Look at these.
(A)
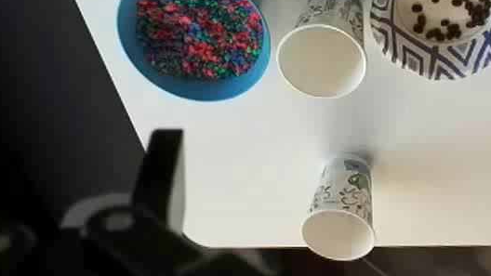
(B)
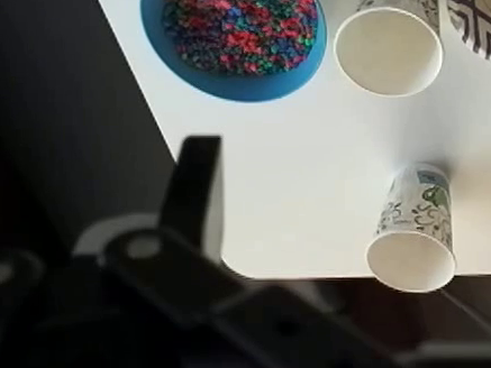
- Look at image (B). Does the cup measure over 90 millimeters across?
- no
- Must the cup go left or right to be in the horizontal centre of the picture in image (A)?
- left
